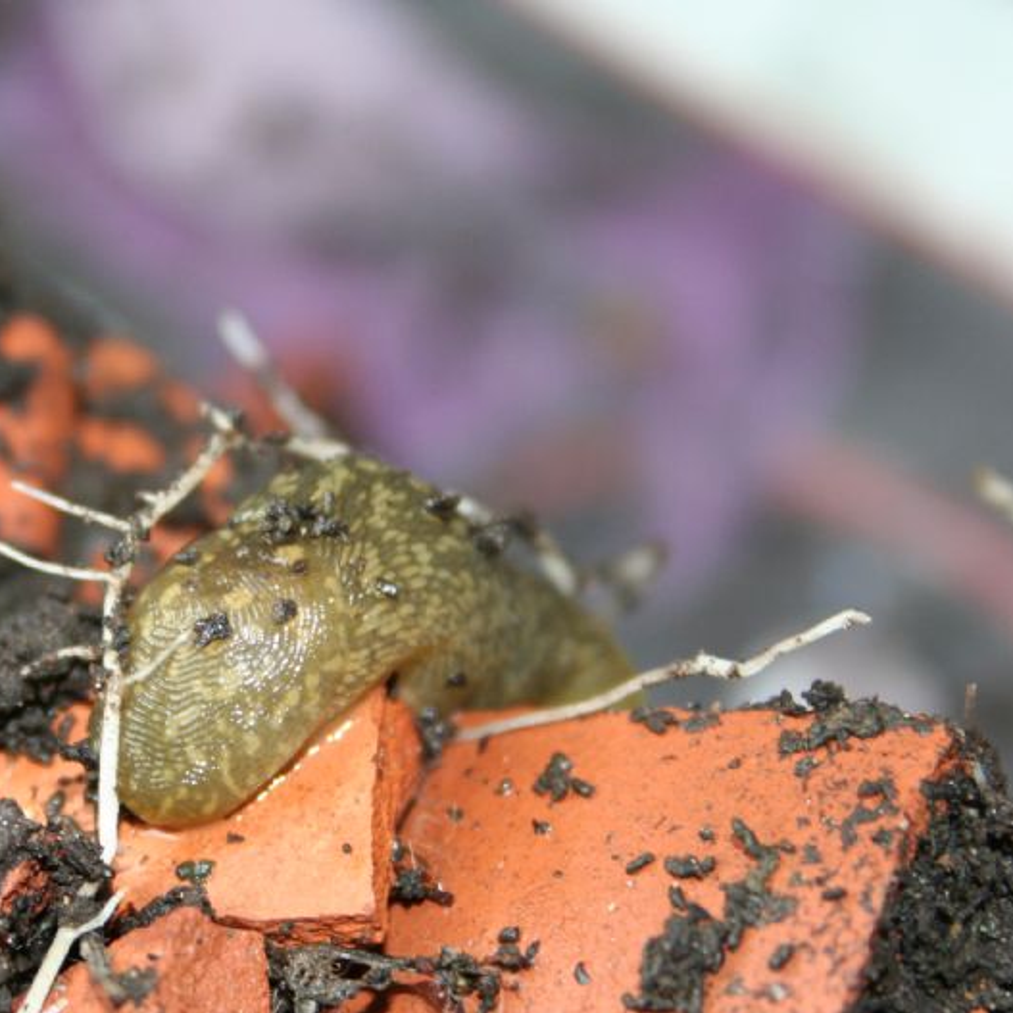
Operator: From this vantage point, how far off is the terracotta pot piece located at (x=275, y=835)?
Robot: 15.8 centimeters.
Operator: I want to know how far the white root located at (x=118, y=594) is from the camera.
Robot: I'd say 15.8 centimeters.
